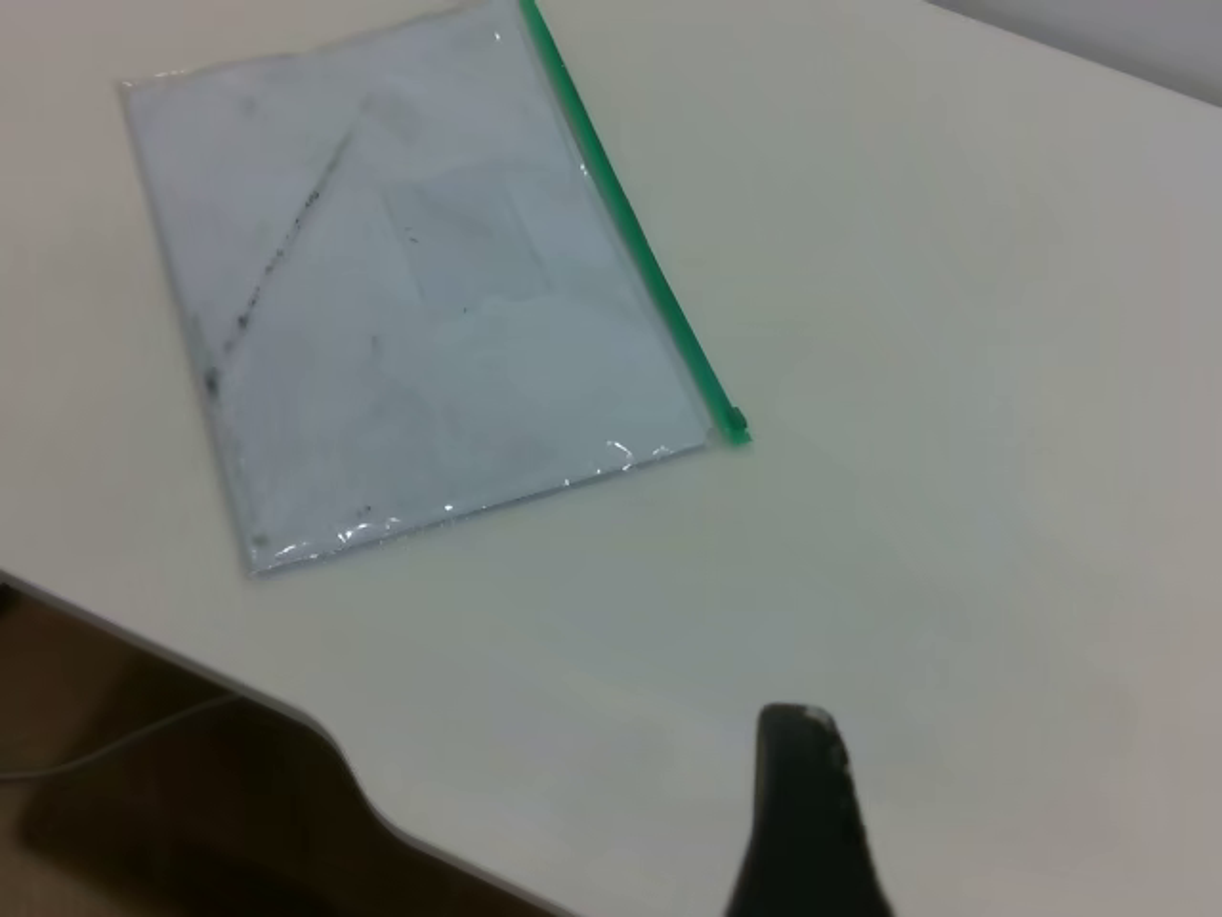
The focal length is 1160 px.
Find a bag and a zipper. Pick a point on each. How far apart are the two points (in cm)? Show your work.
Bag: at (421, 287), depth ≈ 58.4 cm
Zipper: at (631, 249), depth ≈ 60.9 cm
Gap in the image plane ≈ 10.9 cm
Depth gap = 60.9 - 58.4 = 2.5 cm
Distance = √(gap in the image plane² + depth gap²) = √(10.9² + 2.5²) = 11.2 cm
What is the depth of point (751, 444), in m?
0.555
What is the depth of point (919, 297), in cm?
61.0
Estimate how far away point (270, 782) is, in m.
1.216
